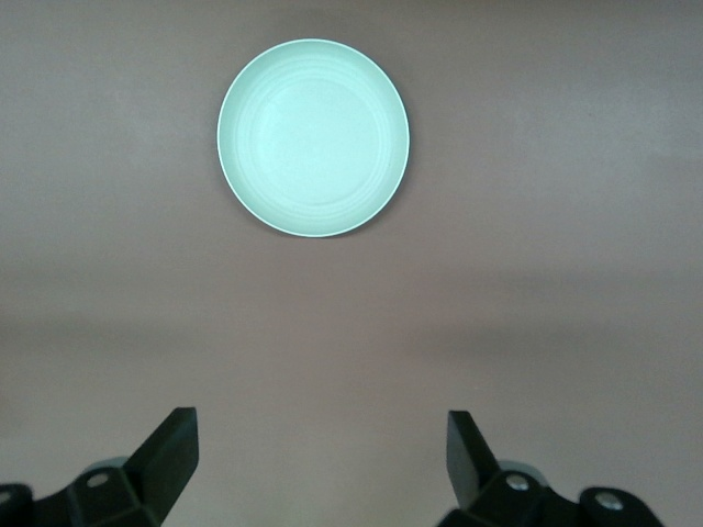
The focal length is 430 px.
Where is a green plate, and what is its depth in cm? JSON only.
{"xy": [315, 137], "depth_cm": 51.6}
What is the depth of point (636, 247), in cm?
54.5
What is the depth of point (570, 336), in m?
0.567
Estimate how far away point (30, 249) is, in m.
0.549
